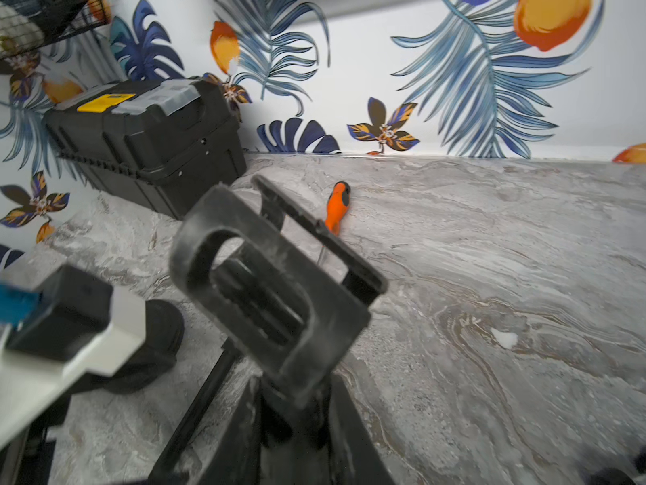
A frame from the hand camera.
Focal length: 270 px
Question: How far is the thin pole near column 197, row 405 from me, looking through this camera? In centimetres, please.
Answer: 26.0 centimetres

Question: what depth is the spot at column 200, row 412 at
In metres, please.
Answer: 0.260 metres

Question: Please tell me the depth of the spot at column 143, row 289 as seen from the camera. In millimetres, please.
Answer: 390 millimetres

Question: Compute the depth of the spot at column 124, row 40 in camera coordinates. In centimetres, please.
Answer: 59.1 centimetres

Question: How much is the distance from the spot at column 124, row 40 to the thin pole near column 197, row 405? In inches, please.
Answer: 30.1 inches

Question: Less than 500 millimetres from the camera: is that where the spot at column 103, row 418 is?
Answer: Yes

